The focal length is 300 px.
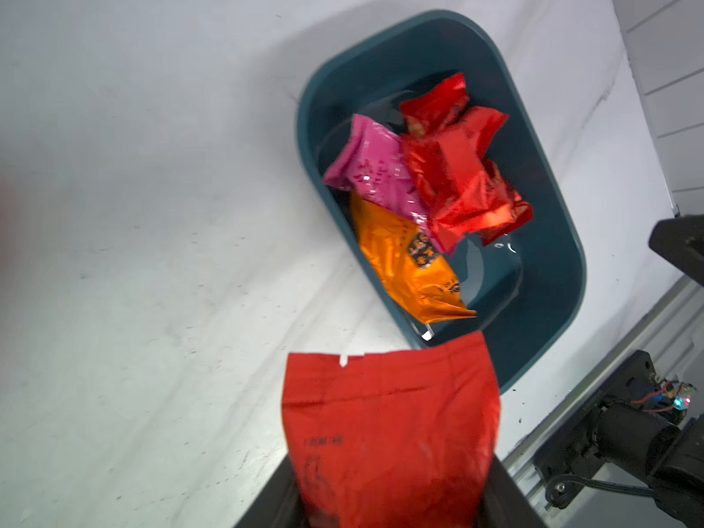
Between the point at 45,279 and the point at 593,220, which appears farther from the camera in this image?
the point at 593,220

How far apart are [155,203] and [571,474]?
47.2 cm

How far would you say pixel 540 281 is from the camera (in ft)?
0.830

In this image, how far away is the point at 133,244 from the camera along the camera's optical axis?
0.206m

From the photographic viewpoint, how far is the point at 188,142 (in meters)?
0.210

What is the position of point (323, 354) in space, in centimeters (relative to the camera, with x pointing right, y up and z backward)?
(-0.6, -2.0, -7.2)

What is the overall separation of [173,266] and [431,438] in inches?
8.15

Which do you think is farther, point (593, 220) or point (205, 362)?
point (593, 220)

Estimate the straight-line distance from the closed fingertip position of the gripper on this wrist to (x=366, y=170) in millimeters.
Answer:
147

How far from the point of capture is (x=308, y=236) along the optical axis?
23.3 centimetres

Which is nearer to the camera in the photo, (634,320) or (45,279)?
(45,279)

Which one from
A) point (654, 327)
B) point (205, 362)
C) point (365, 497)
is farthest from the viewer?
point (654, 327)

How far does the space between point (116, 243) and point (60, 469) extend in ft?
0.455

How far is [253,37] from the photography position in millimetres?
215

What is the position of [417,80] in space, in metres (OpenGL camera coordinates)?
(0.050, 0.129, -0.219)

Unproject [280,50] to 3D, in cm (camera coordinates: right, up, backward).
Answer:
(-5.1, 14.6, -22.0)

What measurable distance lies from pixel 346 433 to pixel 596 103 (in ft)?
1.374

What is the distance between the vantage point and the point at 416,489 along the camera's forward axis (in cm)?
5.9

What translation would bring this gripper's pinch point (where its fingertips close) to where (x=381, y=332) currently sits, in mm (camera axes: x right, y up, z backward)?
(19, -5, -158)

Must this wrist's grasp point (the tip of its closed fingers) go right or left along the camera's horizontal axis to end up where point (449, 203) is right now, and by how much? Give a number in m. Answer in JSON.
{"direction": "right", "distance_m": 0.054}

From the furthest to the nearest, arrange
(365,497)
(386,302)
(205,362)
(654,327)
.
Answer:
(654,327) > (205,362) > (386,302) > (365,497)

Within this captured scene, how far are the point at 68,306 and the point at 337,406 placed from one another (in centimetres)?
21.9

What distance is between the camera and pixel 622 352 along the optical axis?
33.5cm

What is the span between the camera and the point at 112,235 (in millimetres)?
203

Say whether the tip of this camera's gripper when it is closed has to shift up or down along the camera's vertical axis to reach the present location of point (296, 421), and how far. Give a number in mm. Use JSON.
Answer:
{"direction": "up", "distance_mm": 19}

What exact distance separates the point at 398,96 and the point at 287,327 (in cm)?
19.2

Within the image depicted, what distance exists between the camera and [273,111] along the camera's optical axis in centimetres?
22.2
